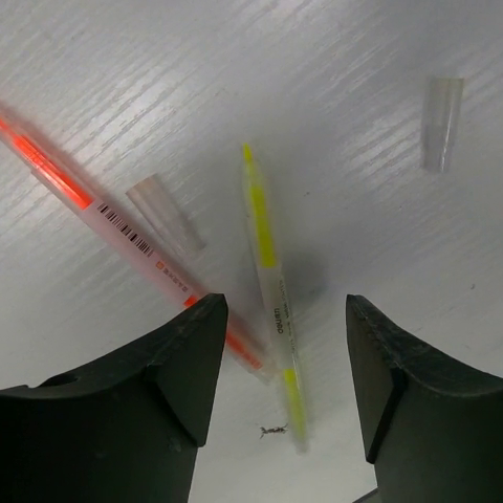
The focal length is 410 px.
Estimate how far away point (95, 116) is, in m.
0.136
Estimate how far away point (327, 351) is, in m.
0.183
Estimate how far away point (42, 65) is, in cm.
12.9
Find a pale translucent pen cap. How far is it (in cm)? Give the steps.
Pixel: (440, 110)
Edge pixels: (433, 171), (446, 78)
Size in pixels = √((446 − 433)² + (171 − 78)²) = 94 px
Actual size ≈ 3.3 cm
Distance = focal length × actual size ÷ size in pixels = 410 × 3.3 ÷ 94 = 14.4 cm
